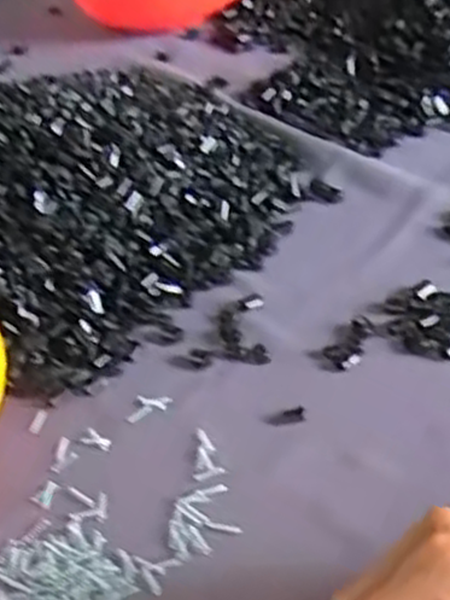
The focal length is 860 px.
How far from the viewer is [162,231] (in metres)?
0.593

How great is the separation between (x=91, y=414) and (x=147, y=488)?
0.067 meters

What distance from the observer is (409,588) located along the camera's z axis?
1.034ft

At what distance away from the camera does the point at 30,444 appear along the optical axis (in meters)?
0.483

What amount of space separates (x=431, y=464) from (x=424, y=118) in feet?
1.166

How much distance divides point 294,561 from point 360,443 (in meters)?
0.082

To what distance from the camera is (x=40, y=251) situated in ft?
1.841

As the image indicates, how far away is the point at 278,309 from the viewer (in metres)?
0.567

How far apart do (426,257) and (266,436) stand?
0.190 metres

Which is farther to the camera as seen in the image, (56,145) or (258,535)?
(56,145)

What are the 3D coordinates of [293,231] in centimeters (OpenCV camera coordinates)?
(4.8, -4.8, 62.3)

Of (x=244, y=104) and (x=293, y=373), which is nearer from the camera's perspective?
(x=293, y=373)

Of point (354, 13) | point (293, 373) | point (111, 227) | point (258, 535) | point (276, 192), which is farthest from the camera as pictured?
point (354, 13)

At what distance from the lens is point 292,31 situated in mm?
873

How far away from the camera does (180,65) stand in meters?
0.846

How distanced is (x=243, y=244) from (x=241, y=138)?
0.121 meters

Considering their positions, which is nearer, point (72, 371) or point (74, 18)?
point (72, 371)

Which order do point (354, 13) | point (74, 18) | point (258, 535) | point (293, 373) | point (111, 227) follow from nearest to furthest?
point (258, 535) → point (293, 373) → point (111, 227) → point (354, 13) → point (74, 18)

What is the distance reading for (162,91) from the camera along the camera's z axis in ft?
2.471

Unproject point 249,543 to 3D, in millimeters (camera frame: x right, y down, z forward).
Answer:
(12, 122, 424)

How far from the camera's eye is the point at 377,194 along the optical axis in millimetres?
656

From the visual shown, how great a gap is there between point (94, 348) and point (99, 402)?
0.042 meters

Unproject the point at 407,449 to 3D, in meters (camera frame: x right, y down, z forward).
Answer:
(0.097, 0.080, 0.460)
